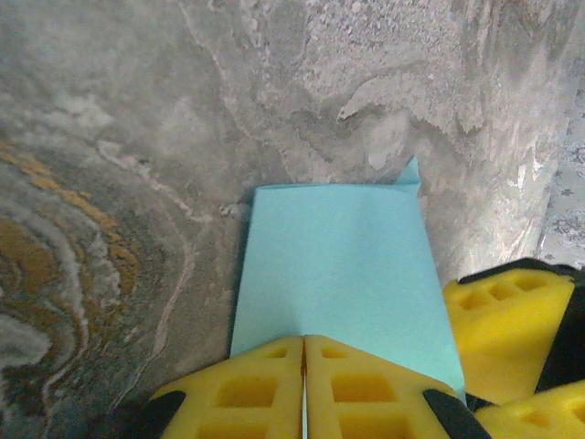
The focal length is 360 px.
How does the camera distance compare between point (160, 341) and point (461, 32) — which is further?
point (461, 32)

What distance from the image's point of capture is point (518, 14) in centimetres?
17.3

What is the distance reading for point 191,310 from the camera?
0.220 feet

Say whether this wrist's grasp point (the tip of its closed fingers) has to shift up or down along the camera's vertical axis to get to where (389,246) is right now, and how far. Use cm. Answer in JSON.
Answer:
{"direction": "up", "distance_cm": 2.7}

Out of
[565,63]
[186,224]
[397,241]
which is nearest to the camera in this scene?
[186,224]

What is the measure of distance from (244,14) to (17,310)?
0.181 feet

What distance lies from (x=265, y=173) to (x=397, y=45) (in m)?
0.057

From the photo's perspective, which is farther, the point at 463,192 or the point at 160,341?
the point at 463,192

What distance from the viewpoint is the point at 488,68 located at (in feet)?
0.524

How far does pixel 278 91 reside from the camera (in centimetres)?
7.0

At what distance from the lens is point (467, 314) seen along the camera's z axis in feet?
0.420

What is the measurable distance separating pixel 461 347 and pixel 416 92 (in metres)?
0.089

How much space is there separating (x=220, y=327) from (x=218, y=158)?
3.5cm

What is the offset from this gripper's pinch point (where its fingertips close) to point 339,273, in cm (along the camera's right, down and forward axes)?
(1.0, -2.0, 0.4)

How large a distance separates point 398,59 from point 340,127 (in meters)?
0.031

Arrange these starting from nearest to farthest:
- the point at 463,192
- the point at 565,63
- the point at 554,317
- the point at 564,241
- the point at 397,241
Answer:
the point at 397,241 < the point at 554,317 < the point at 463,192 < the point at 565,63 < the point at 564,241

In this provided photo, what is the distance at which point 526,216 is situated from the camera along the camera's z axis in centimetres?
36.0

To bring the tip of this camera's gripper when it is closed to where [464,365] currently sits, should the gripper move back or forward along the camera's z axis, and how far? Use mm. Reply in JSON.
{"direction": "forward", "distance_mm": 36}

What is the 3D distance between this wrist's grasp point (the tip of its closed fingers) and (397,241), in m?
0.044

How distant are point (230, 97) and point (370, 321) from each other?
0.071 meters

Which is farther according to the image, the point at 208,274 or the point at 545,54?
the point at 545,54

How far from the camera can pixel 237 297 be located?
0.248 ft

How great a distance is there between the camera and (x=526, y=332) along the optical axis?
0.130m

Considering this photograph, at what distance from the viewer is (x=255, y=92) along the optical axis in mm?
66

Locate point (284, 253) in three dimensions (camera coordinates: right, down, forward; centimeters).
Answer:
(-0.3, 0.8, 8.1)

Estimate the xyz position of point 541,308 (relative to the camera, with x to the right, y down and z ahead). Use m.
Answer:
(0.088, 0.032, 0.127)

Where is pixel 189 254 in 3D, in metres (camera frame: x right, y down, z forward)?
(-0.019, 0.006, 0.064)
